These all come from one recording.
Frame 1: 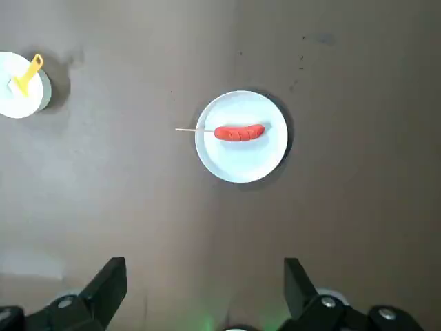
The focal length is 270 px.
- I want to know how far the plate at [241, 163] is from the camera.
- 559 mm
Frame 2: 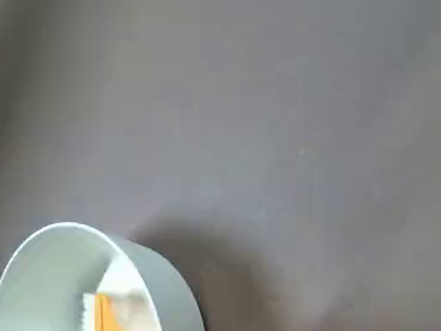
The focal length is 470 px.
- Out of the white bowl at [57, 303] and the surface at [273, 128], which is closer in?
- the surface at [273, 128]
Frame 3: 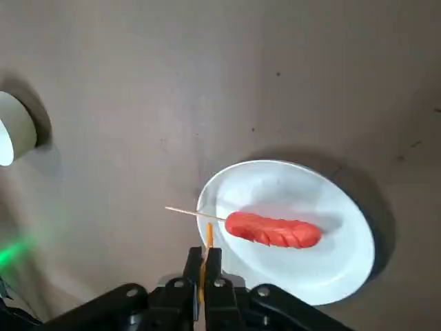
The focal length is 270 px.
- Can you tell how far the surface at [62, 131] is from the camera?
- 392 mm
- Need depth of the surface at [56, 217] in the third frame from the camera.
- 518 mm
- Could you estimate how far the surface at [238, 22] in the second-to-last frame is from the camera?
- 222 mm
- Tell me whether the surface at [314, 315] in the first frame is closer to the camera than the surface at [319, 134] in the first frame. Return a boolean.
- true
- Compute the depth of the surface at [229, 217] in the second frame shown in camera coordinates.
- 211 mm
